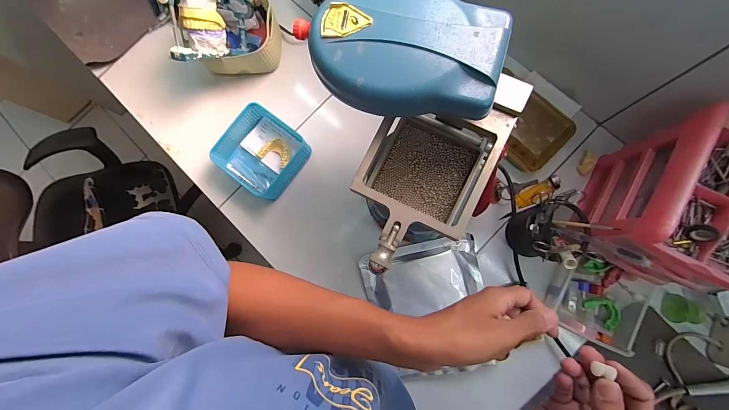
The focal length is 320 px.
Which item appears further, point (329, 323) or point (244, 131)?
point (244, 131)

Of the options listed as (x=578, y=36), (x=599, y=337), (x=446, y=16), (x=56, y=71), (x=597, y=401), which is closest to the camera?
(x=597, y=401)

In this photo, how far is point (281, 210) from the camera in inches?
23.98

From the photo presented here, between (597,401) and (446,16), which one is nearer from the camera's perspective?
(597,401)

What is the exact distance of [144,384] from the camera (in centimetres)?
14.8

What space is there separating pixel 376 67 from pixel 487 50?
104mm

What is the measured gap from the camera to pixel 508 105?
1.131ft

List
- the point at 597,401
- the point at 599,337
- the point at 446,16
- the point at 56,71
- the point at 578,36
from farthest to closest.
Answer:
the point at 56,71 → the point at 578,36 → the point at 599,337 → the point at 446,16 → the point at 597,401

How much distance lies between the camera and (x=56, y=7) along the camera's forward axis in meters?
0.676

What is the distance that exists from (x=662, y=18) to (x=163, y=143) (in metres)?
0.883

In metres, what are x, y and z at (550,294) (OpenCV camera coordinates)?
(0.306, 0.148, 0.523)

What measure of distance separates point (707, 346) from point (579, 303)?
0.204 metres

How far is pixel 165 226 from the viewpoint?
0.253 metres

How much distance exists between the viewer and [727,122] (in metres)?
0.343

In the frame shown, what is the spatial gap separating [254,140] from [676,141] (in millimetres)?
628

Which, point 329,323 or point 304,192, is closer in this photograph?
point 329,323

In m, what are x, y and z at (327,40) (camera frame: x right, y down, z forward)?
(-0.037, -0.164, 0.316)

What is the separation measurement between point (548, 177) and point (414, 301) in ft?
1.049

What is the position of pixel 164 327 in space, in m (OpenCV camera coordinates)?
(-0.122, 0.075, 0.194)

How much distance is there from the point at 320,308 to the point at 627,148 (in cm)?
51.5

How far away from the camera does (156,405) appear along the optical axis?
145 mm

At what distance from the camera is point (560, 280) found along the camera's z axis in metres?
0.519

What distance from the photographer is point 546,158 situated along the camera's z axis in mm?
533
